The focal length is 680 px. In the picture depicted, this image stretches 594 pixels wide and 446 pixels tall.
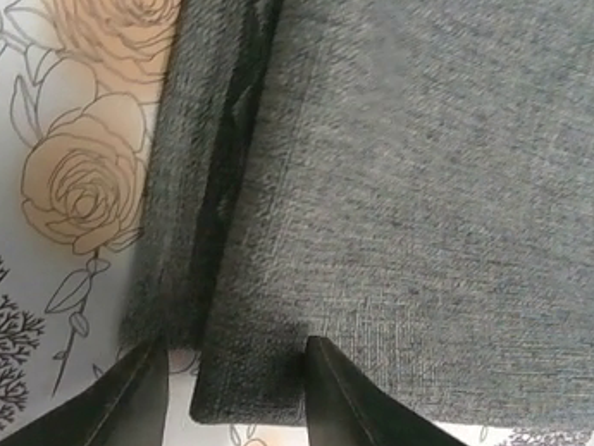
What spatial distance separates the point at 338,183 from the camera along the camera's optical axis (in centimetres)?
15.4

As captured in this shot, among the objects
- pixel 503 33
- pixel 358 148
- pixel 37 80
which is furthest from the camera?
pixel 503 33

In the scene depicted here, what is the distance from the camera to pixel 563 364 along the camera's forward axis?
7.78 inches

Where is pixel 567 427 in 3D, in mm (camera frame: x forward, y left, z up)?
(202, -79, -61)

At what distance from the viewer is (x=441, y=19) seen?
169 mm

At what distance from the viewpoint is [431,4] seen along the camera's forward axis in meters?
0.166

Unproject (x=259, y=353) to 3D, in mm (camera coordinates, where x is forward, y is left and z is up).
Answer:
(147, 8, -29)

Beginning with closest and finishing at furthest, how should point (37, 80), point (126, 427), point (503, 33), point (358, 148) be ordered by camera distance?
point (126, 427) < point (37, 80) < point (358, 148) < point (503, 33)

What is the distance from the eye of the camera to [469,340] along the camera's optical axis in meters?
0.181

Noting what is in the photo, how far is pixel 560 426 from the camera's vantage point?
200 mm

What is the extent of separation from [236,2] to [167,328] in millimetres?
72

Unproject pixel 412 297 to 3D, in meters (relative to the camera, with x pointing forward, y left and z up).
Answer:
(0.170, -0.028, -0.019)

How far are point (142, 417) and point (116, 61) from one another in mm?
74

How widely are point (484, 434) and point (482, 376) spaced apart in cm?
4.1

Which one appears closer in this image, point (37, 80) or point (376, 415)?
point (376, 415)

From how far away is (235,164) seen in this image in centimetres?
14.9

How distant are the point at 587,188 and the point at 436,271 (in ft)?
0.196

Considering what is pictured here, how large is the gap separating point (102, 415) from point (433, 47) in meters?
0.119

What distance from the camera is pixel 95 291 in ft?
0.472

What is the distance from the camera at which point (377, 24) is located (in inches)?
6.11

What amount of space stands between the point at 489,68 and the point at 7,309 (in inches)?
5.14

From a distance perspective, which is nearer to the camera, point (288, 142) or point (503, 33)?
point (288, 142)

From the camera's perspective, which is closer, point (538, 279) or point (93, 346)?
point (93, 346)
